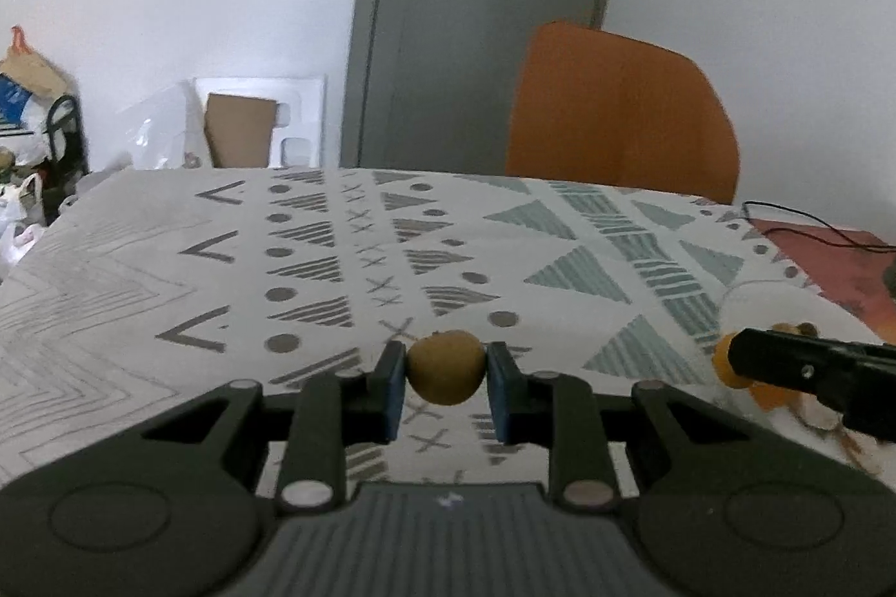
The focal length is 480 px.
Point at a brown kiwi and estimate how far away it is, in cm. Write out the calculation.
Location: (446, 367)
Edges: (445, 331), (445, 406)
Apparent span = 406 - 331 = 75 px
True span ~ 2.2 cm
Depth = focal length * true span / apparent span = 480 * 2.2 / 75 = 14.1 cm
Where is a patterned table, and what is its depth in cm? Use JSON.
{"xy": [131, 274], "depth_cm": 26.4}
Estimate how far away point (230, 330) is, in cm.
24.1
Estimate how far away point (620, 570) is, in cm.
4.4
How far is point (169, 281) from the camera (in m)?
0.267
